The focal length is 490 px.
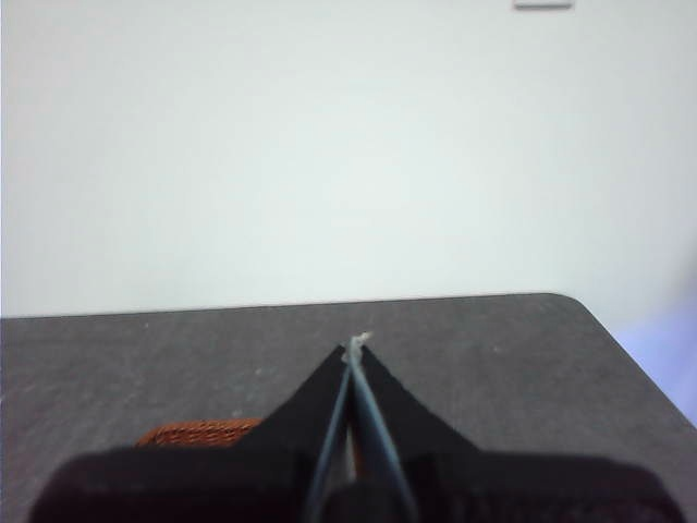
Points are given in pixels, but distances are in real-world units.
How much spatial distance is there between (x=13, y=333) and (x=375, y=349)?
0.587 m

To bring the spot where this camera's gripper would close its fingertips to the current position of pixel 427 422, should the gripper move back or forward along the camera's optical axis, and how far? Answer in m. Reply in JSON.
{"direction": "back", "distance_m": 0.045}

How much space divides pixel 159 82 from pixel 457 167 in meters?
0.458

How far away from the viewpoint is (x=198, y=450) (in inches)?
2.27

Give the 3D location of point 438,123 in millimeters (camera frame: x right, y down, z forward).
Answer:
(123, -206, 743)

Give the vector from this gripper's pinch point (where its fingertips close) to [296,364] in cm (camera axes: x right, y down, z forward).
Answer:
(-8.8, 12.7, 58.4)

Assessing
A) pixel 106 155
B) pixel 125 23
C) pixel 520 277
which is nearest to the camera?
pixel 125 23

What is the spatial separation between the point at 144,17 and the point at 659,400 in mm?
845

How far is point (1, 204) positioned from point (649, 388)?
3.229 feet

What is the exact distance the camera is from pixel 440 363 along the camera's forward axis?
0.712 metres

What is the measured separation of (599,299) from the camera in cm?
89.0

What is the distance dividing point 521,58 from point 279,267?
0.494 m

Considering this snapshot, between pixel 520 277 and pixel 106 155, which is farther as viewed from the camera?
pixel 520 277

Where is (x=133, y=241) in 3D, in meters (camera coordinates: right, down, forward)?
(-0.366, -0.031, 0.807)

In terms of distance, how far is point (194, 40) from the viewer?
68.2 cm

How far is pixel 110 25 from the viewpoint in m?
0.669

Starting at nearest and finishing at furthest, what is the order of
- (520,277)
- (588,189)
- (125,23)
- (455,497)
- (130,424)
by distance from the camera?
(455,497) < (130,424) < (125,23) < (588,189) < (520,277)

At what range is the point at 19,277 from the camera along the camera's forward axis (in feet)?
2.702

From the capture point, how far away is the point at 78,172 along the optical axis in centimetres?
75.4

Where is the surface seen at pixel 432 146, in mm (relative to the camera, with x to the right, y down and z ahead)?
(117, -175, 757)

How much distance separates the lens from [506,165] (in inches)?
30.47

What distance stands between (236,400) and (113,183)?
1.283 ft

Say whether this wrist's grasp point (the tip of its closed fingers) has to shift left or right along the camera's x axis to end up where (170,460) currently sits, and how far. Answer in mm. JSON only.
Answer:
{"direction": "left", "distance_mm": 21}

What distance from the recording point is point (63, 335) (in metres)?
0.798

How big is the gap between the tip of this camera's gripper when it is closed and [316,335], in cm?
66.1

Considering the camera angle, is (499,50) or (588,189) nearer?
(499,50)

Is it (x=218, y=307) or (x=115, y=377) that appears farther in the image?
(x=218, y=307)
